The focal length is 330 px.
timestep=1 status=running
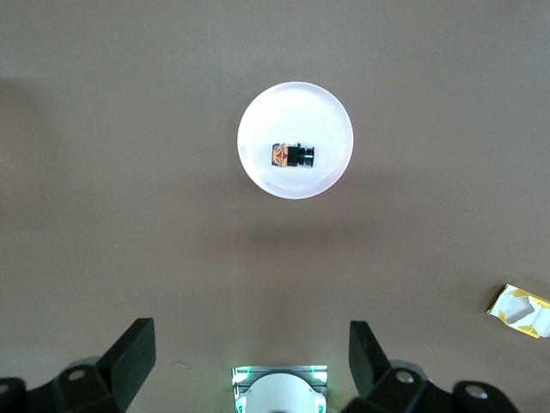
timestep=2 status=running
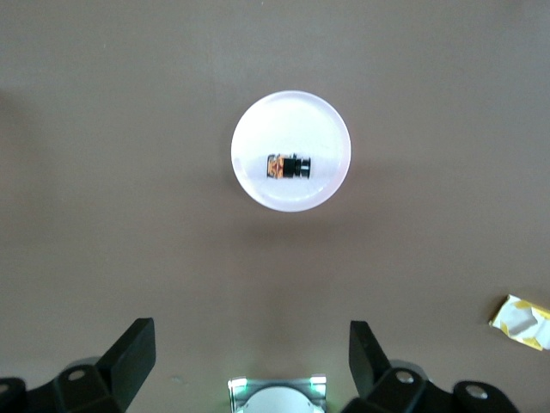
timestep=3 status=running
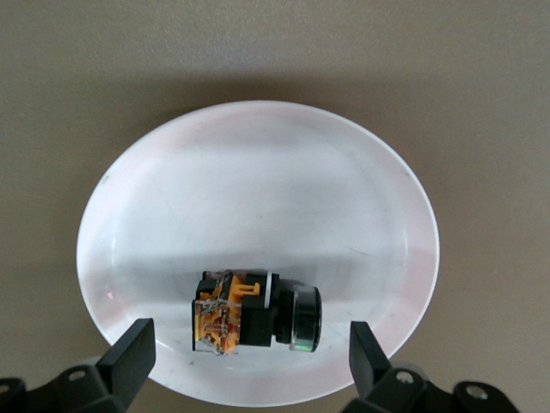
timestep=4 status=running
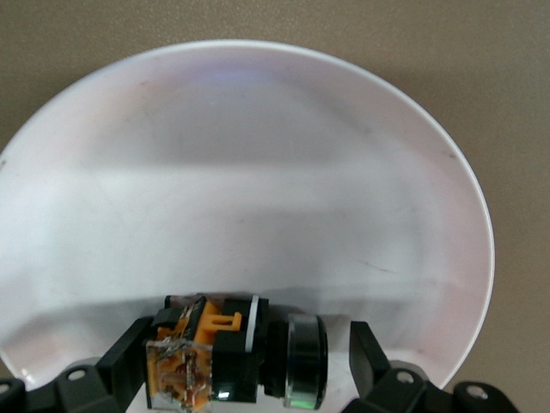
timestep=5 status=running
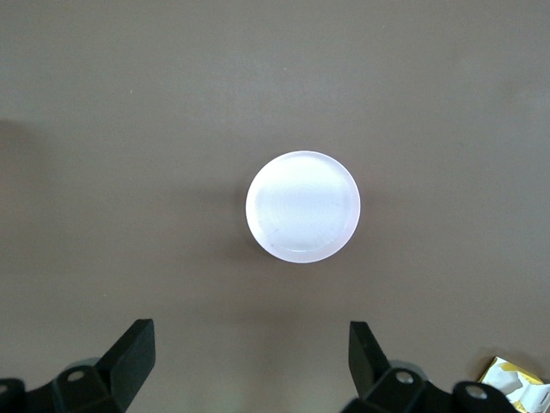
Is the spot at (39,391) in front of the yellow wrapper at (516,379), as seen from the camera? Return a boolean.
True
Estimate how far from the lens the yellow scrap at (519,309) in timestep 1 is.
24.0 inches
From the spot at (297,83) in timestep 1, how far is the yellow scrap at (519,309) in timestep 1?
22.5 inches
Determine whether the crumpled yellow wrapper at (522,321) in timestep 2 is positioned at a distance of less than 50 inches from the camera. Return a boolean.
True
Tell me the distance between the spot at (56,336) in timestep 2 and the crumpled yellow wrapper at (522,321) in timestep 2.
34.3 inches
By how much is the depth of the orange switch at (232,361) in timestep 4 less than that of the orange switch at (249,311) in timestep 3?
1.9 inches
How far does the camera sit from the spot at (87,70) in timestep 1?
20.6 inches
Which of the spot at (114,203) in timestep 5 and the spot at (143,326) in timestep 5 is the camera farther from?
The spot at (114,203) in timestep 5
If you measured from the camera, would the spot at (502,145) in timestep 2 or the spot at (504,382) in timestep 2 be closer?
The spot at (502,145) in timestep 2
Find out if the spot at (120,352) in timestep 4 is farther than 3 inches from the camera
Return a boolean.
True
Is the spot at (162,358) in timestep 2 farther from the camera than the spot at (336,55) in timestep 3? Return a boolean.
True
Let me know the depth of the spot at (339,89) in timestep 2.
19.7 inches
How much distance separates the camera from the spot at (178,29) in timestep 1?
19.8 inches
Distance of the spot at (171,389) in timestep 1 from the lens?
27.5 inches
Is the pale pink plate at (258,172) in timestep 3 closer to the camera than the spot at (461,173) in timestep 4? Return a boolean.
False
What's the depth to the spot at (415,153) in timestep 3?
6.6 inches
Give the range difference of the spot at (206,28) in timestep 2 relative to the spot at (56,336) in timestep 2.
-6.2 inches
